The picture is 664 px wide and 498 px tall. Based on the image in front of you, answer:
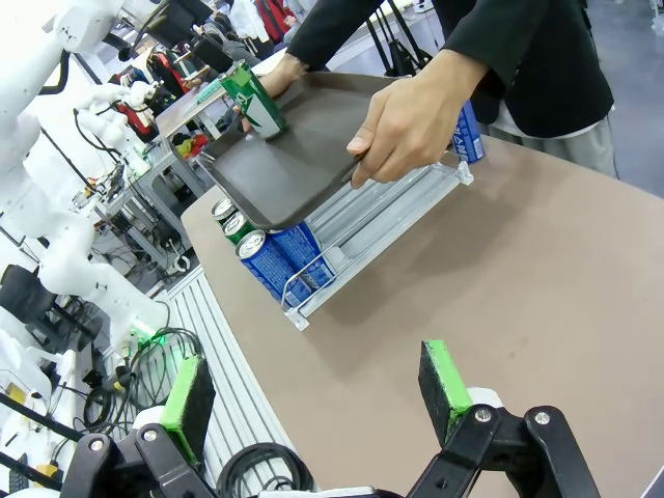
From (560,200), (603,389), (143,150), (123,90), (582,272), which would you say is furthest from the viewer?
(143,150)

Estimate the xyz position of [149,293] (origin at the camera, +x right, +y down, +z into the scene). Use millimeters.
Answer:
(-1355, 253, 2569)

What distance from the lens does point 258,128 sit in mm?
578

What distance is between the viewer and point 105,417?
0.834 metres

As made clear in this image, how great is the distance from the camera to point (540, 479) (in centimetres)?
7.9

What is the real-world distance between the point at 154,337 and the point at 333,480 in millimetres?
727

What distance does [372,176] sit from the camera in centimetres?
42.1

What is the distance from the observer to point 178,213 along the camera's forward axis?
112.00 inches

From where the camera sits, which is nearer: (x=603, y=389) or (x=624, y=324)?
(x=603, y=389)

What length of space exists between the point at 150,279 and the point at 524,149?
2825 millimetres

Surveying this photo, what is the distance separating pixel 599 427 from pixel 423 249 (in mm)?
350

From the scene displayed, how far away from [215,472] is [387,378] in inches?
16.81

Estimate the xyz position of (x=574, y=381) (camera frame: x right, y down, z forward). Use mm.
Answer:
(255, 129, 327)

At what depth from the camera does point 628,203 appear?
42.0 centimetres

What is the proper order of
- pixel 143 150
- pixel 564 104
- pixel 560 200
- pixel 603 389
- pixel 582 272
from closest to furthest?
pixel 603 389 < pixel 582 272 < pixel 560 200 < pixel 564 104 < pixel 143 150

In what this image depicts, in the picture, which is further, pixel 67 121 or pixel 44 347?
pixel 44 347

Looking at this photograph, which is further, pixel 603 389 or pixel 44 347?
pixel 44 347

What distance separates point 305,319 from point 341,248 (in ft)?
0.455

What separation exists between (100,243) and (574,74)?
3456mm

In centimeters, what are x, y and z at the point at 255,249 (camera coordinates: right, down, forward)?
(-10.2, -1.2, 49.2)

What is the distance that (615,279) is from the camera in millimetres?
369

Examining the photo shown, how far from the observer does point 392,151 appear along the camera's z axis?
401 millimetres

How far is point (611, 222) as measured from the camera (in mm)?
418
